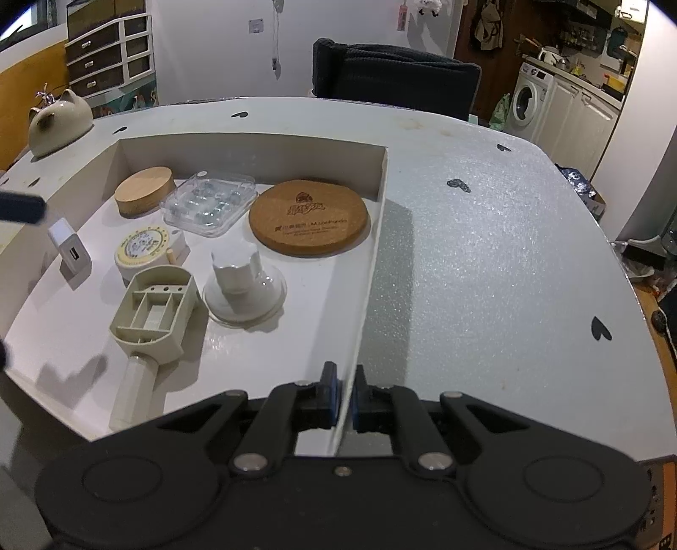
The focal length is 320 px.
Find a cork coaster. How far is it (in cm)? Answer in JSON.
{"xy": [299, 216], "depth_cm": 24.1}
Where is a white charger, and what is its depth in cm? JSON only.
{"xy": [76, 249], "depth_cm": 18.9}
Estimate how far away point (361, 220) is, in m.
0.243
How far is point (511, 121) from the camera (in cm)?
219.4
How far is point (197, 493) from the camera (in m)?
0.043
